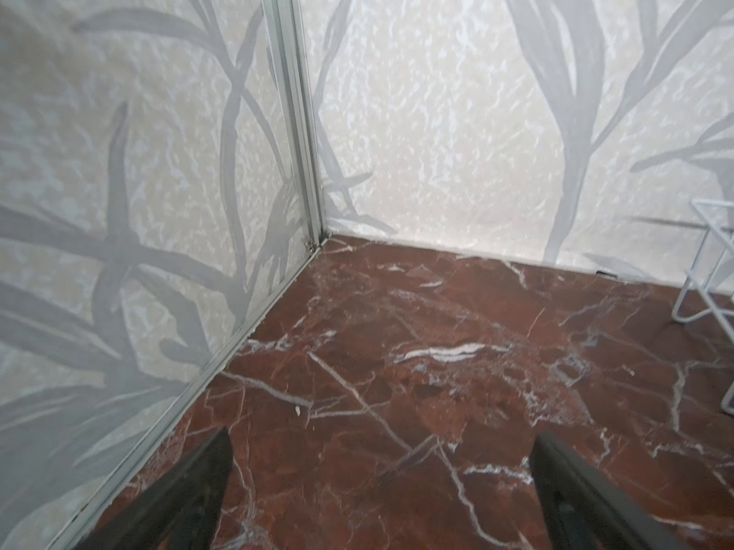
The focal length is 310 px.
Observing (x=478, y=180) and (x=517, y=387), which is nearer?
(x=517, y=387)

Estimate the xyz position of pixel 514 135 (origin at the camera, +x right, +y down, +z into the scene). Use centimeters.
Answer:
(19.5, -17.2, 39.9)

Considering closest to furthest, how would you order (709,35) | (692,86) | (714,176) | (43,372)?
(43,372) < (709,35) < (692,86) < (714,176)

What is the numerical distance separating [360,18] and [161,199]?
1.022 ft

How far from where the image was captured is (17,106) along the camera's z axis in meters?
0.208

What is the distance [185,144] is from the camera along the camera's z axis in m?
0.322

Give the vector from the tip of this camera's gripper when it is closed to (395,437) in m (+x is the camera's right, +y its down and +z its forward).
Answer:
(0.021, 0.077, 0.166)

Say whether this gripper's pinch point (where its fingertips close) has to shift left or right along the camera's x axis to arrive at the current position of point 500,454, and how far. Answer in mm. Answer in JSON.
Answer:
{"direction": "right", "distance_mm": 104}

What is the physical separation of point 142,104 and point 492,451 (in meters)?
0.405

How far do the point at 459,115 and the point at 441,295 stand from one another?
0.745ft

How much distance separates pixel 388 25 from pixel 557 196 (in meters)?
0.306

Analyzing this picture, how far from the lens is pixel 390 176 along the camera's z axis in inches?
19.11

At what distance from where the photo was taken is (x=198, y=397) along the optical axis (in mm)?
301

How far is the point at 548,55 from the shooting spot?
1.134 feet

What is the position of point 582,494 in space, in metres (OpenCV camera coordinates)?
(0.050, 0.048, 0.069)

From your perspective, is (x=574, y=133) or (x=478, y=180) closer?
(x=574, y=133)

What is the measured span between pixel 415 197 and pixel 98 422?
1.463 ft

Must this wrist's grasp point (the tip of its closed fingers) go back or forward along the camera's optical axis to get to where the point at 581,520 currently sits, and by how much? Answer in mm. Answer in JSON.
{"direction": "back", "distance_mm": 23}

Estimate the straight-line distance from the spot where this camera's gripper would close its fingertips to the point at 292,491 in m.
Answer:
0.183

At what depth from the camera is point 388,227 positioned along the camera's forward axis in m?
0.535

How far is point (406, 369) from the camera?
311 millimetres

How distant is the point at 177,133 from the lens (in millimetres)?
312

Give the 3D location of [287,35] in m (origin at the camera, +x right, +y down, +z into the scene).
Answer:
(-0.102, -0.290, 0.405)

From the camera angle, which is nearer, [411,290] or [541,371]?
[541,371]

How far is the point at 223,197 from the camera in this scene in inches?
14.91

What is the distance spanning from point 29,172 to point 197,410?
0.208m

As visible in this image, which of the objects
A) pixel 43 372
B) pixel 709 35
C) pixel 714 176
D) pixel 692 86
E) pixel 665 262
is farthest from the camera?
pixel 665 262
